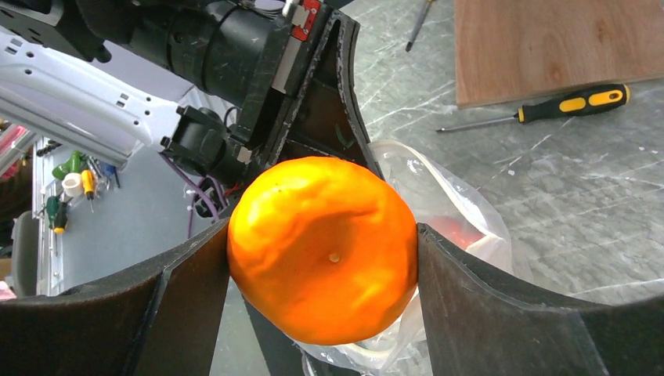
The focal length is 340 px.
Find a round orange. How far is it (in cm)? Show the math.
Pixel: (323, 227)
Edges: (227, 251), (416, 251)
Size in the image = 416 - 227 = 189 px
Real size ≈ 7.2 cm
Depth = focal length × real size / size in the image = 340 × 7.2 / 189 = 13.0 cm
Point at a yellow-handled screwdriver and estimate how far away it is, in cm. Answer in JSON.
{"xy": [86, 175], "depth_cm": 77.5}
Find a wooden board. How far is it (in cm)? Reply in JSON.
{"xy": [540, 47], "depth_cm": 42.0}
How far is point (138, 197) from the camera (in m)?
0.687
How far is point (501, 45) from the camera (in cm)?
44.4
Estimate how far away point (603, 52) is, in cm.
38.5
